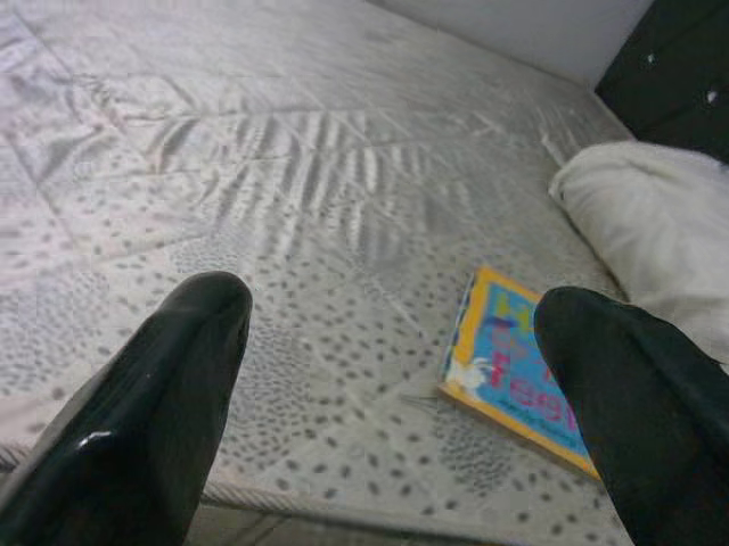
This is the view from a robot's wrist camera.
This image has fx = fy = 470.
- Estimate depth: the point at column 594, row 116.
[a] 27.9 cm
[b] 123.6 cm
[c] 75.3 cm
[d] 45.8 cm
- b
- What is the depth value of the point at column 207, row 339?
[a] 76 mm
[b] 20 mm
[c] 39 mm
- a
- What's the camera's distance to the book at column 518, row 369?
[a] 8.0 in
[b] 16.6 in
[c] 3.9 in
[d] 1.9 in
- b
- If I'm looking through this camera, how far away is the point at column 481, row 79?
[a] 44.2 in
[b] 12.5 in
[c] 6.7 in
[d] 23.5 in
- a
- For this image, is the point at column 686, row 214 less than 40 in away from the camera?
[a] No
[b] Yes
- b
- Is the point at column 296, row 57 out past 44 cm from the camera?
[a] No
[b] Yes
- b
